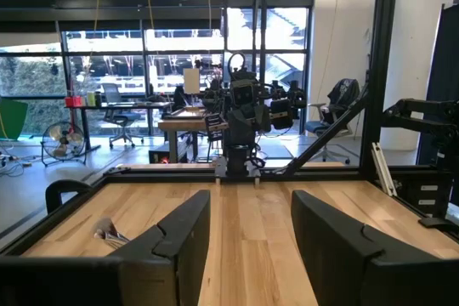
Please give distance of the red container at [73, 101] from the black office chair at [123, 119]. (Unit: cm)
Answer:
Roughly 71.4 centimetres.
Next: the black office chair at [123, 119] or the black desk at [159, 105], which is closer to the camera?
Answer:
The black desk.
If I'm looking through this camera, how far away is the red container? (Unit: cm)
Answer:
Roughly 376.9 centimetres.
